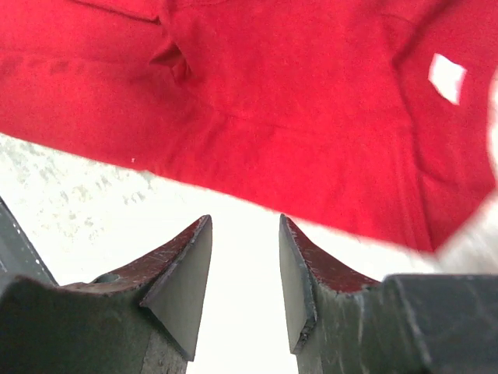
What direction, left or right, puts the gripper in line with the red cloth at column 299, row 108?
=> right
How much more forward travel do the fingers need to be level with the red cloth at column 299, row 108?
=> 0.136 meters
